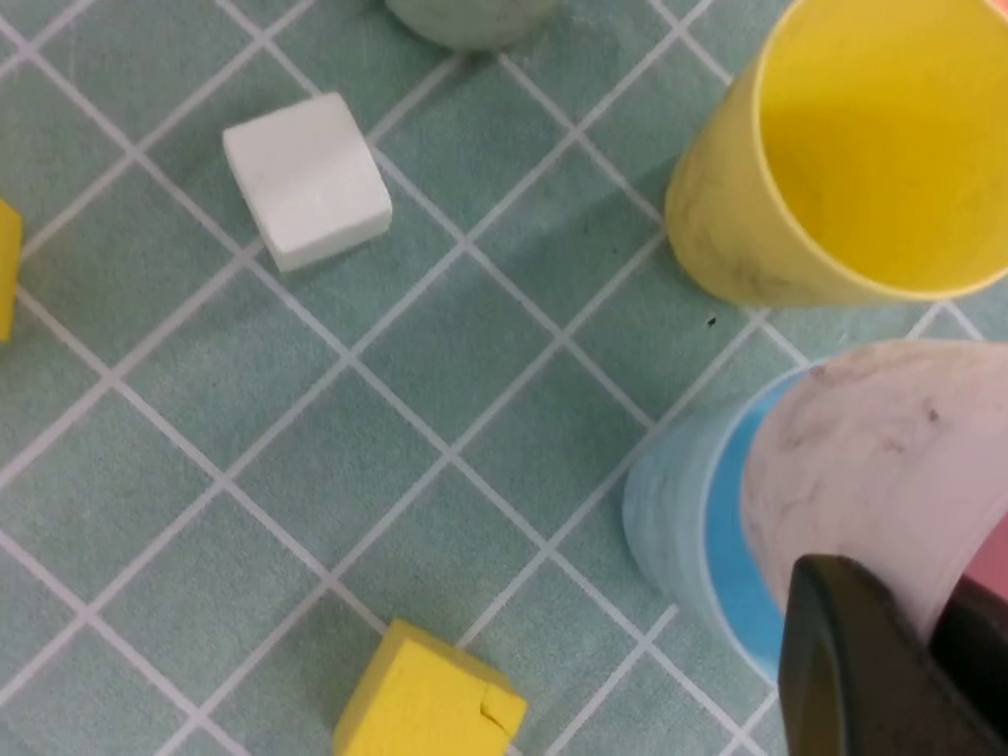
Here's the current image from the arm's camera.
(1) narrower than 2 cm, the white cube?
Solution: no
(2) Estimate how far from the lens the pink cup is. Give it in centimetres.
Solution: around 10.7 cm
